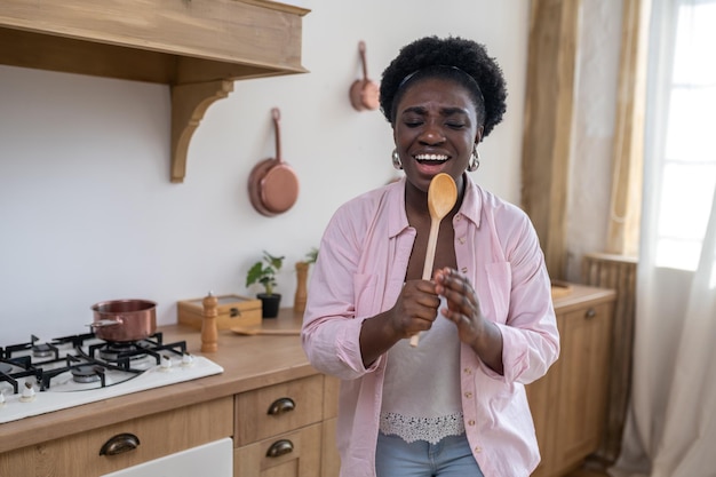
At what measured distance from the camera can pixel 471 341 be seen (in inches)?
42.8

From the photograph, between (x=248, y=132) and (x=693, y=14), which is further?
(x=693, y=14)

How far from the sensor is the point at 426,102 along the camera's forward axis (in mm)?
1211

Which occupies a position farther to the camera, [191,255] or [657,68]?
[657,68]

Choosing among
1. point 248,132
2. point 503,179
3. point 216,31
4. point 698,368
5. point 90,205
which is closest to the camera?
point 216,31

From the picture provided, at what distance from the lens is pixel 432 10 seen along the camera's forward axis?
2.79 meters

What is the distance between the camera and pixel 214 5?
1.55 meters

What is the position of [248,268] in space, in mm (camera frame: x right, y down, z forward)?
(-376, 102, 2266)

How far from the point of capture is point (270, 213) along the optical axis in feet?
7.48

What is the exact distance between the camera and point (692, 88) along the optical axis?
2715mm

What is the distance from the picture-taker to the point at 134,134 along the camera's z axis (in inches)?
76.4

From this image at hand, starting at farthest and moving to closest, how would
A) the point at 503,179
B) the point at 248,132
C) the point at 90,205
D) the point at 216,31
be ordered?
the point at 503,179 > the point at 248,132 > the point at 90,205 > the point at 216,31

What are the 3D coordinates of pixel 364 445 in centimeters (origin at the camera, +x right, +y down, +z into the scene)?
(1, 39, 123)

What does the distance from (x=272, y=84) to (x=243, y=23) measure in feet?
2.10

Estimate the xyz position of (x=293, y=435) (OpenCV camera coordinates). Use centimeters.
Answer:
(-17, 52, 174)

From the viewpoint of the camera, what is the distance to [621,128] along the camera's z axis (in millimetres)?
3037

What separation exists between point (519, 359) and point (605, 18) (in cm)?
245

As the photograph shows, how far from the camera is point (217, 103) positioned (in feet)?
6.93

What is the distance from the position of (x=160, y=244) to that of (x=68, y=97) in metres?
0.50

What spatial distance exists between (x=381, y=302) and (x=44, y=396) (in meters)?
0.76

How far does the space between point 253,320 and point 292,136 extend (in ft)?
2.21

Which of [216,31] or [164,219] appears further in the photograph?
[164,219]

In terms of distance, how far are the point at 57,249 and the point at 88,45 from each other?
0.56m
